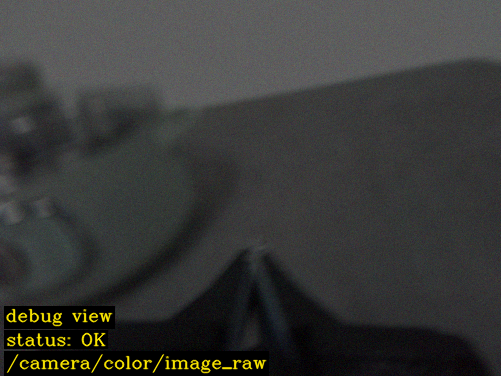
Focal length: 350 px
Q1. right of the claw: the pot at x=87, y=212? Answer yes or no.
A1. No

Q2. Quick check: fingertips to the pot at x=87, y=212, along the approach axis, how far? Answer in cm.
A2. 13.4 centimeters

